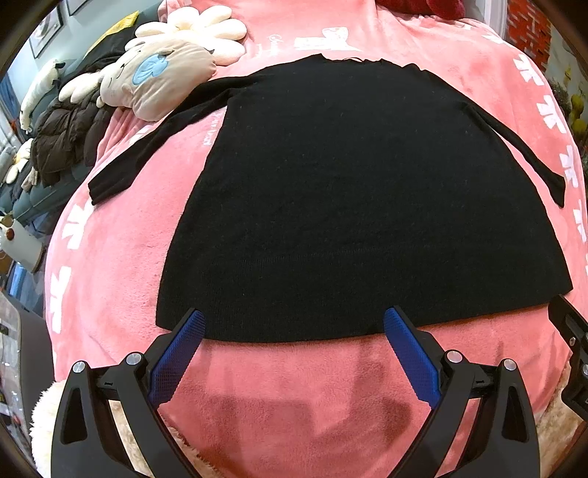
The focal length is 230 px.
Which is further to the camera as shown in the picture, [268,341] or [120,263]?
[120,263]

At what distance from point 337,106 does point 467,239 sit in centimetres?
19.7

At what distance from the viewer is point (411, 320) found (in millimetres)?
115

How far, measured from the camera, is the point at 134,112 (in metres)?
0.411

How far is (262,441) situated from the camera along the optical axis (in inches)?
3.76

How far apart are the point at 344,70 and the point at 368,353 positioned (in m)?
0.404

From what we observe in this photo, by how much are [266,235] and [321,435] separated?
13.1cm

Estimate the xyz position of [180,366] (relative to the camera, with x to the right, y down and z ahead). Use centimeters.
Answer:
(-5.0, 5.1, 7.9)

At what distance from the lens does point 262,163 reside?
186 millimetres

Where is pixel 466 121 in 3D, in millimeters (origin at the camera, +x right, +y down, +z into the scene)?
(231, -169, 208)

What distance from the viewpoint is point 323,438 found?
9.3cm

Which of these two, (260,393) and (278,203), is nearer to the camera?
(260,393)

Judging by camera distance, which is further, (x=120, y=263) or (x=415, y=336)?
(x=120, y=263)

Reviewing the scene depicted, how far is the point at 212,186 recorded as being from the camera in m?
0.180

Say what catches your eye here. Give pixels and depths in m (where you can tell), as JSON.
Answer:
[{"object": "pink fleece blanket", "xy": [110, 276], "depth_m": 0.184}, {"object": "dark jacket", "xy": [62, 139]}]

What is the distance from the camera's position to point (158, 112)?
40.7 cm

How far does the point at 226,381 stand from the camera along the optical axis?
0.381ft

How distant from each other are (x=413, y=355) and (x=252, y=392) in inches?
3.57
